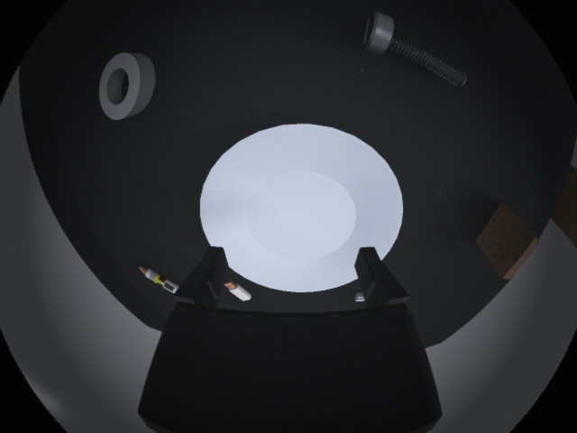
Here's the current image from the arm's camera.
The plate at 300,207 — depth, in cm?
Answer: 16.0cm
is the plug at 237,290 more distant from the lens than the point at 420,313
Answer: No
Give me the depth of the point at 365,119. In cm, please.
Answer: 11.8cm
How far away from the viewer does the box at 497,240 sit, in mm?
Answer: 136mm
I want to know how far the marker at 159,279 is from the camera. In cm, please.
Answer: 24.3cm
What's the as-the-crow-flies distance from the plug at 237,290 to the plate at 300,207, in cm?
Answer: 15.1cm
